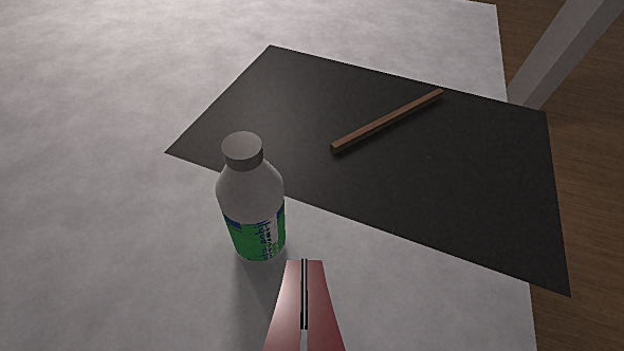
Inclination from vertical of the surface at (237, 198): 28 deg
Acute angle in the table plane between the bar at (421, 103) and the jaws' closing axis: 37 deg
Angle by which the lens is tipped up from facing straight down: 41 deg
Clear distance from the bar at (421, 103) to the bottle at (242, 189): 5.9 inches
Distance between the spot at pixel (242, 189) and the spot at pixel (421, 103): 15.7 inches
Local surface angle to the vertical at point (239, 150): 90 deg
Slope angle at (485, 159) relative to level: 0 deg
